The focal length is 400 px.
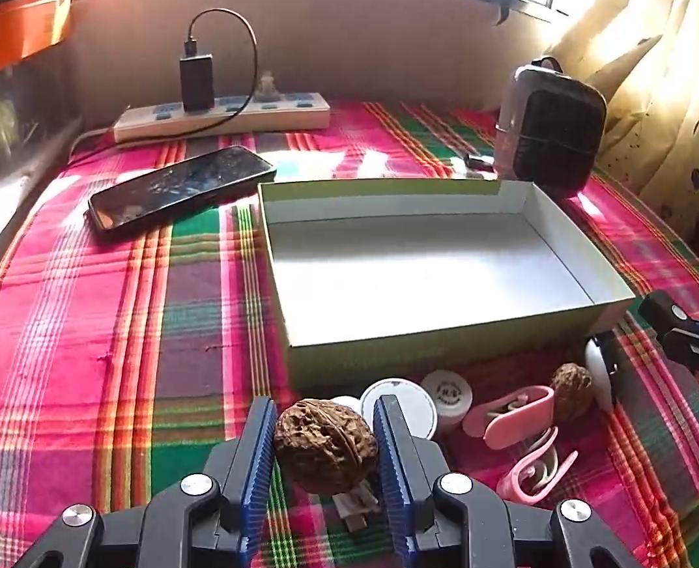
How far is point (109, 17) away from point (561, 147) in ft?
2.027

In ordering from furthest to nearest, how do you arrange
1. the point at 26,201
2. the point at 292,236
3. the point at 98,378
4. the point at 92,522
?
the point at 26,201, the point at 292,236, the point at 98,378, the point at 92,522

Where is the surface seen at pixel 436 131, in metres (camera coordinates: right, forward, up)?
(0.118, 0.503, 0.205)

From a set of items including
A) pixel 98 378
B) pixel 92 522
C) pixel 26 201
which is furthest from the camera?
pixel 26 201

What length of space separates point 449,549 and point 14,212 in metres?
0.479

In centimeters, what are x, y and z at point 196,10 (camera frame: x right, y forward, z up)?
(-21.1, 45.0, 40.0)

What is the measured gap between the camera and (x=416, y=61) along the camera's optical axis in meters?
0.568

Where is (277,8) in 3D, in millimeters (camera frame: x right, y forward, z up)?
(-97, 477, 402)

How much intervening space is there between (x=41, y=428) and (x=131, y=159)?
311 millimetres

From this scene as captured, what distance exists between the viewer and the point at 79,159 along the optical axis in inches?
14.40

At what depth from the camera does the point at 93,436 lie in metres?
0.159

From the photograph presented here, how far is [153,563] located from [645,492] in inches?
9.76

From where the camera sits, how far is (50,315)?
0.683 ft

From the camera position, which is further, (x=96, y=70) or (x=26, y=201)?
(x=96, y=70)

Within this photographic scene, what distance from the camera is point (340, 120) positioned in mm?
490

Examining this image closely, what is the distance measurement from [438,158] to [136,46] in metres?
0.463

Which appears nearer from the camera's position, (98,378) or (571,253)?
(98,378)

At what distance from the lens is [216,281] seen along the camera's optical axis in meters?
0.248

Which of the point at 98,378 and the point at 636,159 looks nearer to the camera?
the point at 98,378

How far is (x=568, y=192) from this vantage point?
38.8cm

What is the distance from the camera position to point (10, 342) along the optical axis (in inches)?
7.36

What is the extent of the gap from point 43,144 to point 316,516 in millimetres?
554

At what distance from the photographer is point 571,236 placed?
11.51 inches
